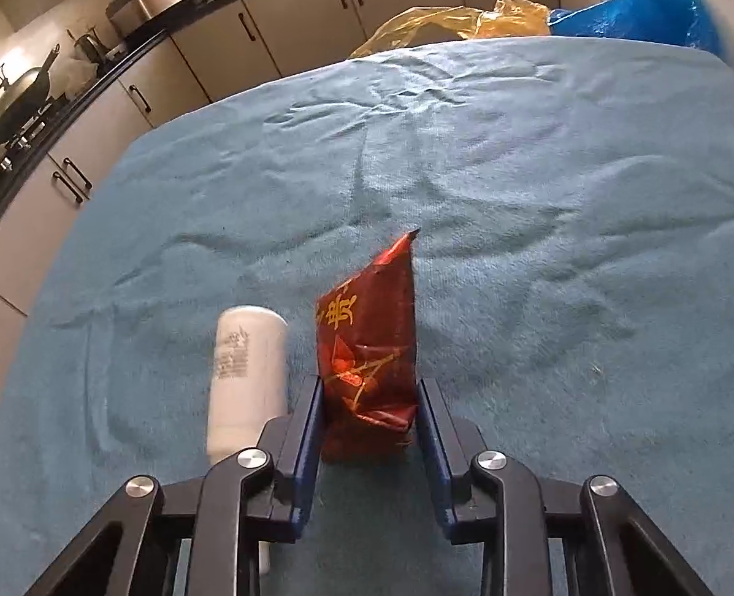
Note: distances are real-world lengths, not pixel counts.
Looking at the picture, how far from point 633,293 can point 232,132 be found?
0.32 meters

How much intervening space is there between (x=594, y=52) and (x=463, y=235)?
0.24m

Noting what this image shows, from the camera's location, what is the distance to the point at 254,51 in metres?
1.15

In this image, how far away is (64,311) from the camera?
24.0 cm

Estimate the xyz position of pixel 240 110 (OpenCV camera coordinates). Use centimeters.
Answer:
(-12.3, -18.2, 31.9)

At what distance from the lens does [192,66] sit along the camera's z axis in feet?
3.90

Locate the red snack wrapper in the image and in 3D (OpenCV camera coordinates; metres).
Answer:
(368, 351), at (0.000, 0.016, 0.113)

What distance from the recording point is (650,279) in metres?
0.13

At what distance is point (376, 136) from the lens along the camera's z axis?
225mm

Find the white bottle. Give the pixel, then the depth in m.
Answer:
(248, 376), 0.127 m

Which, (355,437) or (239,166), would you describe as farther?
(239,166)

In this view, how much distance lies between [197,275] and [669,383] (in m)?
0.24

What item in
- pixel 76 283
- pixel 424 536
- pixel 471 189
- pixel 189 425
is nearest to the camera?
pixel 424 536

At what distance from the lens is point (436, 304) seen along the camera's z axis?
0.495 ft

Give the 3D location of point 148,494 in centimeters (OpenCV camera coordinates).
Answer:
(-4.7, 4.3, 6.3)

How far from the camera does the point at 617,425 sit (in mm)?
104

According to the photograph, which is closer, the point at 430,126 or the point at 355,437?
the point at 355,437

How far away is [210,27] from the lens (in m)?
1.05

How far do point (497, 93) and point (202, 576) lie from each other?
281 millimetres
